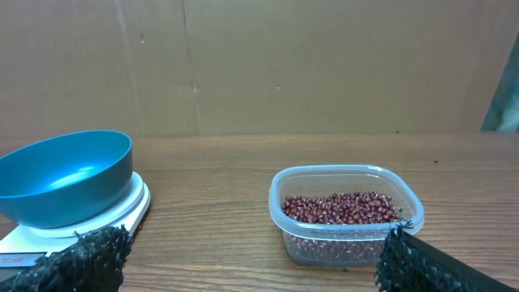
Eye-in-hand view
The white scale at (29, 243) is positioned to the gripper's left.
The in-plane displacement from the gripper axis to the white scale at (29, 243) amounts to 27 centimetres to the left and 17 centimetres down.
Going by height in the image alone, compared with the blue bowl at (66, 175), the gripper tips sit lower.
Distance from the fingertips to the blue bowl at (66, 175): 42 centimetres.
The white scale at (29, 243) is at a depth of 31 centimetres.
